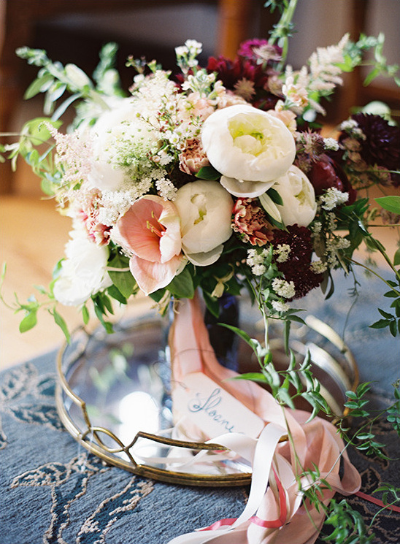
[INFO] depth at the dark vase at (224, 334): 1116 mm.
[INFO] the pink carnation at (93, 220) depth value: 965 mm.
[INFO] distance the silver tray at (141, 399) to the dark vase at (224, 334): 132 mm.
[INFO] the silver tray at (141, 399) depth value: 1117 mm.
